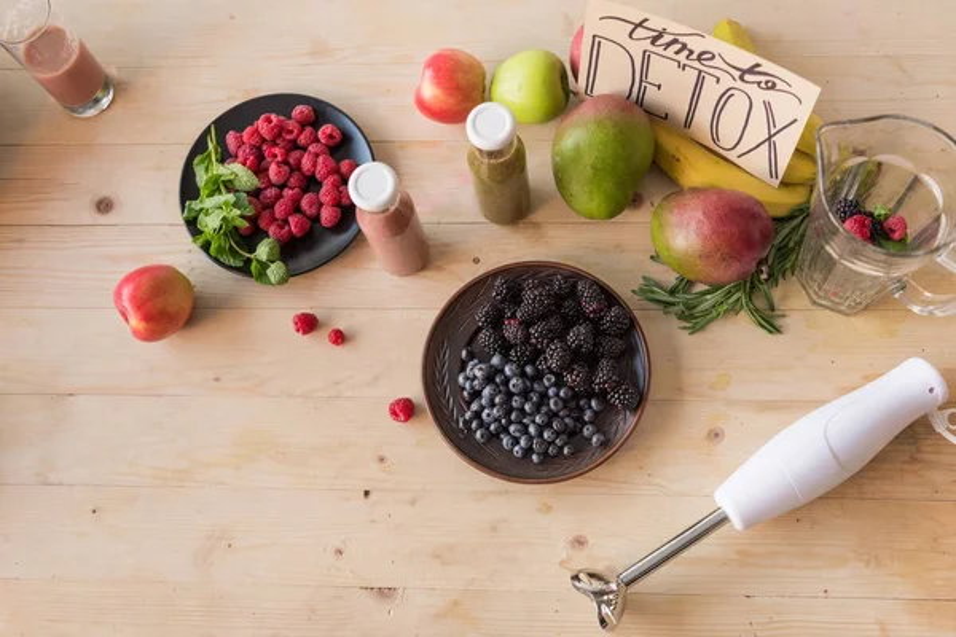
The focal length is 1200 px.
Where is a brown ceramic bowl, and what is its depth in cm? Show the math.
Pixel: (454, 405)
Endpoints: (429, 332), (623, 443)
Apparent size = √((623 − 429)² + (443 − 332)²) = 224 px
Physical size ≈ 19.8 cm
Distance = focal length × physical size ÷ apparent size = 1200 × 19.8 ÷ 224 = 106.1 cm
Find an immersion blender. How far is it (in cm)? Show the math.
Pixel: (794, 470)
Endpoints: (590, 597), (940, 378)
Apparent size = √((940 − 590)² + (597 − 378)²) = 413 px
Physical size ≈ 33.9 cm
Distance = focal length × physical size ÷ apparent size = 1200 × 33.9 ÷ 413 = 98.5 cm
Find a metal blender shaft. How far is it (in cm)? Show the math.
Pixel: (636, 572)
Endpoints: (593, 602), (725, 513)
Apparent size = √((725 − 593)² + (602 − 513)²) = 159 px
Physical size ≈ 13.1 cm
Distance = focal length × physical size ÷ apparent size = 1200 × 13.1 ÷ 159 = 98.9 cm
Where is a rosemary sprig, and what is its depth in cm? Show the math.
Pixel: (738, 292)
Endpoints: (665, 312), (799, 254)
Apparent size = √((799 − 665)² + (312 − 254)²) = 146 px
Physical size ≈ 13.2 cm
Distance = focal length × physical size ÷ apparent size = 1200 × 13.2 ÷ 146 = 108.5 cm
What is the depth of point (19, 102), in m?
1.24
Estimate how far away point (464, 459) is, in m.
1.04
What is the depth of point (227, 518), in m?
1.08
